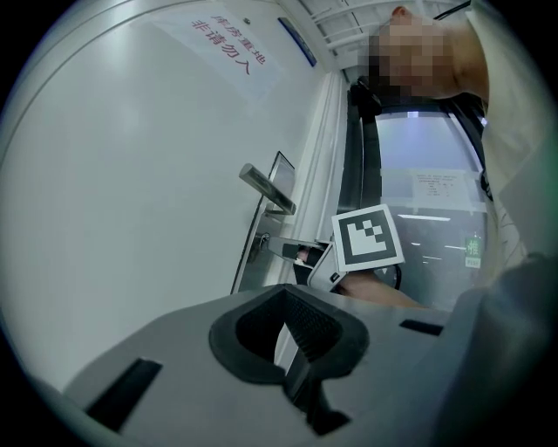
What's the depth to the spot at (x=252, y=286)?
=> Around 26cm.
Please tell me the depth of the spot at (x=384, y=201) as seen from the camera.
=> Around 56cm.
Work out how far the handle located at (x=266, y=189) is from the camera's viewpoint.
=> Around 19cm.
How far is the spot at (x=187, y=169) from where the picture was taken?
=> Around 16cm.
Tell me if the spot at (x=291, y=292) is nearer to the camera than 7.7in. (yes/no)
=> Yes.
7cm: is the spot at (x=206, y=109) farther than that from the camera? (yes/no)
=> Yes.
